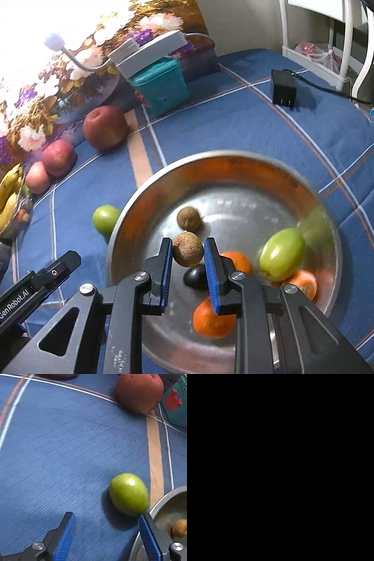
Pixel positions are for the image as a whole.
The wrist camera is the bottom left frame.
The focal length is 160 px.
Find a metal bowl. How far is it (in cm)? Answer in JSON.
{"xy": [181, 496], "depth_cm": 19.8}
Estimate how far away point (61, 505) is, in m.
0.153
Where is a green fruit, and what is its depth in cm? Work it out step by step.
Position in the image: (129, 494)
Edges: (121, 473), (137, 516)
Size in pixels = sqrt((137 - 121)**2 + (516 - 473)**2) = 46 px
True size ~ 4.9 cm
Distance = focal length * true size / size in pixels = 160 * 4.9 / 46 = 17.0 cm
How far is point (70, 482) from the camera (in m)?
0.164
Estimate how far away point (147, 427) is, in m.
0.244
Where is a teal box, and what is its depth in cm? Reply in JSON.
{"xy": [186, 405], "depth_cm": 24.1}
